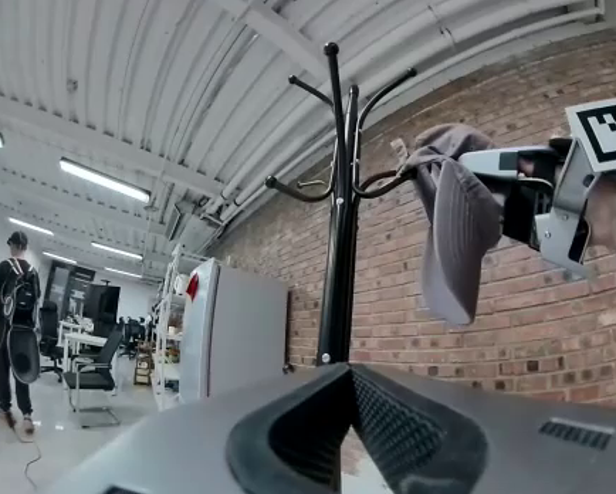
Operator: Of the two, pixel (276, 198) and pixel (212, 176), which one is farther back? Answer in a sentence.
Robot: Pixel (212, 176) is further.
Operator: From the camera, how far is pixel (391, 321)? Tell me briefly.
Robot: 0.89 m from the camera.
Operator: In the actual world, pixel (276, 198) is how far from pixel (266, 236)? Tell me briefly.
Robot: About 0.45 m apart.
